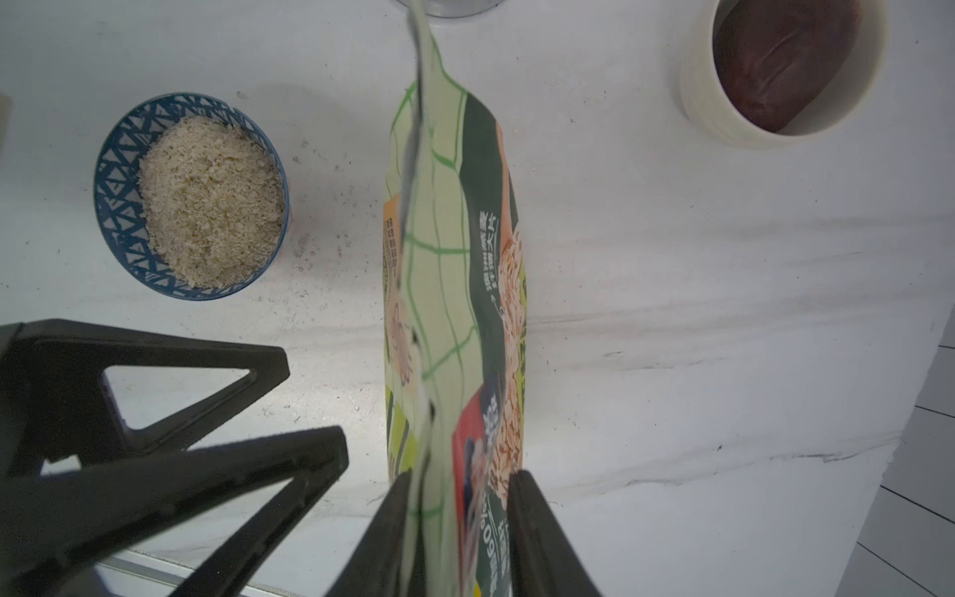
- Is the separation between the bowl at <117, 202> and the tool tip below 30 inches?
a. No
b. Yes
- b
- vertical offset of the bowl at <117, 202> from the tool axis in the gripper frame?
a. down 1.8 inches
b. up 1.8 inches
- b
